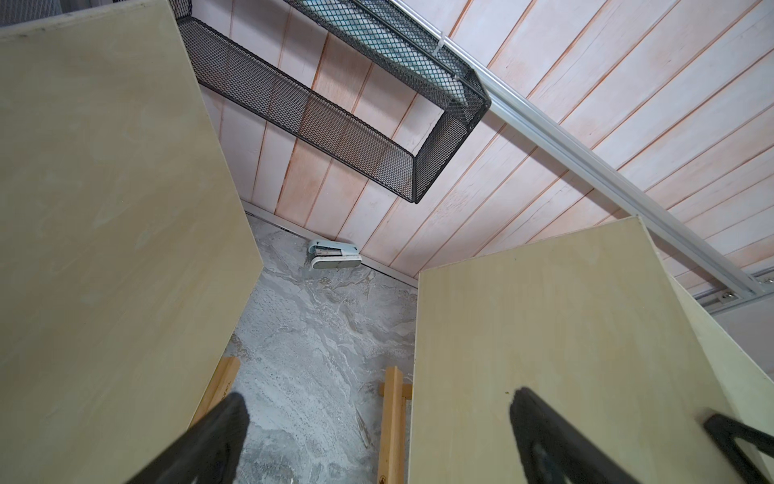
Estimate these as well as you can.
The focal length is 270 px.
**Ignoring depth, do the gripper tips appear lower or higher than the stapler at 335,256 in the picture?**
Lower.

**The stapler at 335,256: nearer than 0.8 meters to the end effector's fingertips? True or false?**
True.

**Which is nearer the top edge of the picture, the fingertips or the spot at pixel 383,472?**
The fingertips.

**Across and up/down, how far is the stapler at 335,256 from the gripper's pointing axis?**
0.085 meters to the left, 0.159 meters down.

